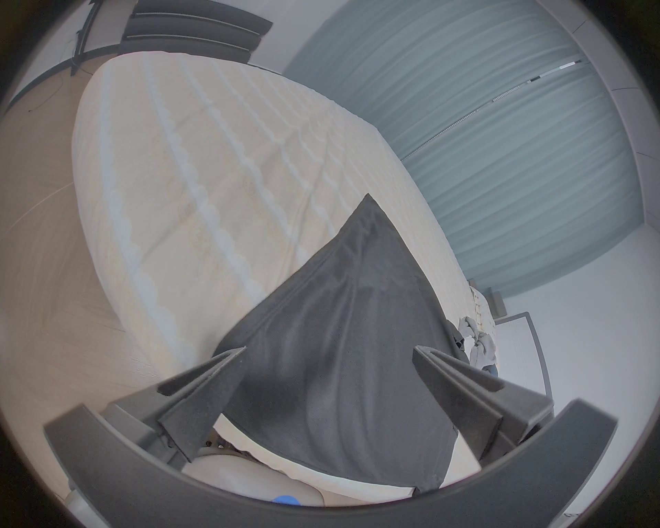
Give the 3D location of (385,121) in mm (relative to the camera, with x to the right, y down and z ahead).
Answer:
(478, -1204, 1212)

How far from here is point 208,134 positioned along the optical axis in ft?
0.536

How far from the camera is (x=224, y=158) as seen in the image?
170 millimetres

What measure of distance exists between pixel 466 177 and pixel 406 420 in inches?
65.22

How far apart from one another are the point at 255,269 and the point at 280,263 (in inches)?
1.09

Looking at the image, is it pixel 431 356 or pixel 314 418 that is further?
pixel 314 418

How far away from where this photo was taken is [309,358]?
153 millimetres

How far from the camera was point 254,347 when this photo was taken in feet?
0.416

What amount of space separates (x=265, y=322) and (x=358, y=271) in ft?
0.478

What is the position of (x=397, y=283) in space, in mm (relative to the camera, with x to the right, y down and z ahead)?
(127, 35, 315)

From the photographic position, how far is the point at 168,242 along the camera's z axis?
0.112m

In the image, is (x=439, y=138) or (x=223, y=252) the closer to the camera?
(x=223, y=252)

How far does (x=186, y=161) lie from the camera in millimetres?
137

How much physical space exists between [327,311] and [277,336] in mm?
62

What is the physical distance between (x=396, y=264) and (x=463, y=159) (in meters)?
1.456

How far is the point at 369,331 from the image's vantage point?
22.1cm

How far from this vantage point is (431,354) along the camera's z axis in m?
0.074

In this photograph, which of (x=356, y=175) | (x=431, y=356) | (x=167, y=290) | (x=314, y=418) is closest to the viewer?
(x=431, y=356)

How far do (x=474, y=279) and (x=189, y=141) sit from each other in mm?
2165

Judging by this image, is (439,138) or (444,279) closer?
(444,279)

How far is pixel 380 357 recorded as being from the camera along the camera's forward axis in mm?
217

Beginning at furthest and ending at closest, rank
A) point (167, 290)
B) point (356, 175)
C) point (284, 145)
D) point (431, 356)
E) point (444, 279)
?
point (444, 279), point (356, 175), point (284, 145), point (167, 290), point (431, 356)

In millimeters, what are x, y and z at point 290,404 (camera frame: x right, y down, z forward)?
(-32, 118, 126)
